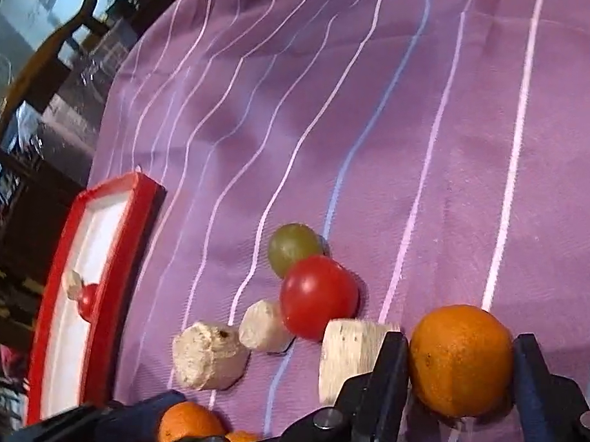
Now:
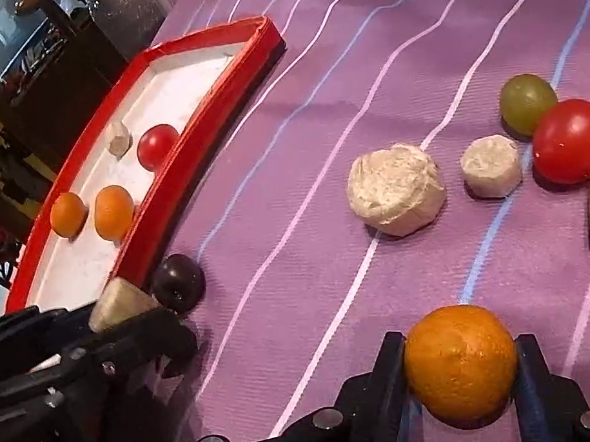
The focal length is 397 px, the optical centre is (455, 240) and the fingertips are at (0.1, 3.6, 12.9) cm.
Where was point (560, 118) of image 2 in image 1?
[295, 280]
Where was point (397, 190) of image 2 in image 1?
[194, 367]
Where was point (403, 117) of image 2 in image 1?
[227, 267]
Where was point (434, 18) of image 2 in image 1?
[257, 144]
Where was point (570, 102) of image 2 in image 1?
[303, 262]
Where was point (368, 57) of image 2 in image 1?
[207, 203]
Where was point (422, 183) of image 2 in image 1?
[209, 360]
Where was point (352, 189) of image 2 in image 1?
[175, 363]
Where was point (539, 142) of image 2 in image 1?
[282, 308]
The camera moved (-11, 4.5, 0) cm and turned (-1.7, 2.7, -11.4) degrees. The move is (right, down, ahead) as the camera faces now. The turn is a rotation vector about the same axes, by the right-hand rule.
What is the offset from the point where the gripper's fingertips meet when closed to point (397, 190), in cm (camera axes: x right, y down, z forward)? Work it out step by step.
In image 1: (194, 367)
Lens distortion: too large to triangulate
Estimated depth ≈ 14.0 cm
Right of the camera = (x - centre x) · depth / focal length = (397 - 455) · 14.0 / 397 = -2.0 cm
Down from the camera = (y - centre y) · depth / focal length = (190 - 240) · 14.0 / 397 = -1.8 cm
Offset = (right, down, depth) - fingertips = (-2.0, -1.8, 14.0) - (0.1, 3.6, 12.9) = (-2.1, -5.4, 1.1) cm
If I closed now, would that point be between the fingertips? no
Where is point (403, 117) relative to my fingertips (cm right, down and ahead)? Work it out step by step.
In image 1: (227, 267)
Lens distortion: too large to triangulate
Estimated depth ≈ 18.4 cm
Right of the camera ≈ -2.5 cm
Down from the camera ≈ -5.9 cm
Offset = (right, down, depth) - fingertips = (-2.5, -5.9, 18.4) - (0.1, 3.6, 12.9) = (-2.6, -9.5, 5.5) cm
If I closed now, would that point be between the fingertips? no
